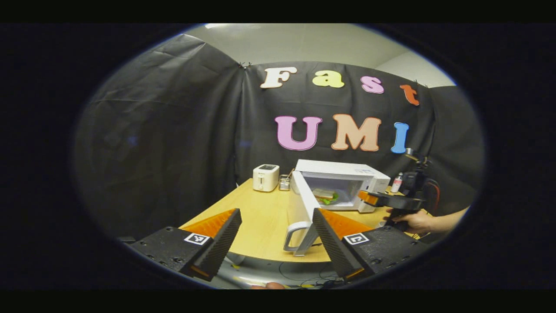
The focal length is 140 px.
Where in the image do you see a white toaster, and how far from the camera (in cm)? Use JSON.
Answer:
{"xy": [265, 177], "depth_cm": 74.6}

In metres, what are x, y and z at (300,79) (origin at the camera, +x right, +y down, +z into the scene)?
(0.150, -0.628, 0.792)

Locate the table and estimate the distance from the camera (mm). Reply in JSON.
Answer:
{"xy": [256, 217], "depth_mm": 551}

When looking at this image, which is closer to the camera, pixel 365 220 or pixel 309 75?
pixel 365 220

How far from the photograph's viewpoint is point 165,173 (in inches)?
20.33

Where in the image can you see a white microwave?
(347, 171)

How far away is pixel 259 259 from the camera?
0.314 metres

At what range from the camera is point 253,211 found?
1.949 ft

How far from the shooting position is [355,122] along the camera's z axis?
31.36 inches

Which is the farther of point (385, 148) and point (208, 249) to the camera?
point (385, 148)

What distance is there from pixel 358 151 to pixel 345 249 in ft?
3.071

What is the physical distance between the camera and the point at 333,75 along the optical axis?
731 mm

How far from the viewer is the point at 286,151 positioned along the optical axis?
0.954 meters

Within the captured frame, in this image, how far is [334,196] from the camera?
1.882 ft

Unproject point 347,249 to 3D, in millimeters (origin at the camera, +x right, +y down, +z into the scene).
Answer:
(44, 65, 63)

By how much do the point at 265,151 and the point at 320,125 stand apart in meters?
0.428

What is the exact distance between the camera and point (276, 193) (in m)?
0.813

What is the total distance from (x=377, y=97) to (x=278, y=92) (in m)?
0.723

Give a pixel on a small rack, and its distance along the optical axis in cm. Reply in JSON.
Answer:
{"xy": [284, 182], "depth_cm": 86.0}

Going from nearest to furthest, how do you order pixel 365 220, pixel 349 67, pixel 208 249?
pixel 208 249 → pixel 365 220 → pixel 349 67

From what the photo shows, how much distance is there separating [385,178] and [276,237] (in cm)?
49.9
